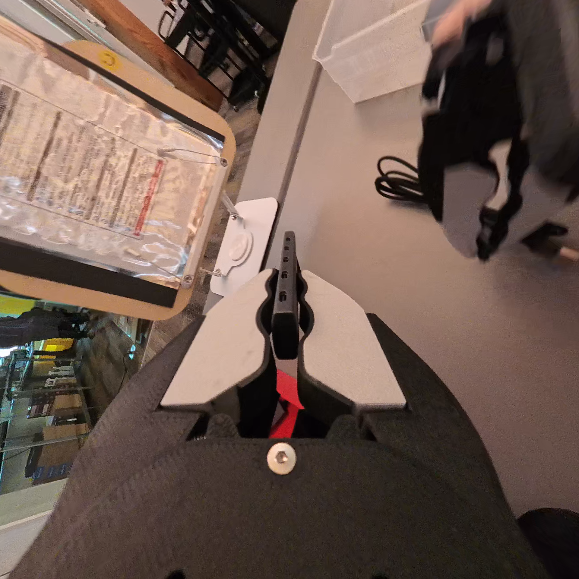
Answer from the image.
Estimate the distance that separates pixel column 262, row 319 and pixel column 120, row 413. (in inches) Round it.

2 inches.

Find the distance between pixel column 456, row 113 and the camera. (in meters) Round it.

0.12 meters.

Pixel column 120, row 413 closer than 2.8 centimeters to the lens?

No.

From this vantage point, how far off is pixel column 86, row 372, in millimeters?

4124 millimeters.

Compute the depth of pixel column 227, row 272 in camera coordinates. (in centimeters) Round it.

54 centimeters.

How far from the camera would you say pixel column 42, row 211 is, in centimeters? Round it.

30 centimeters.

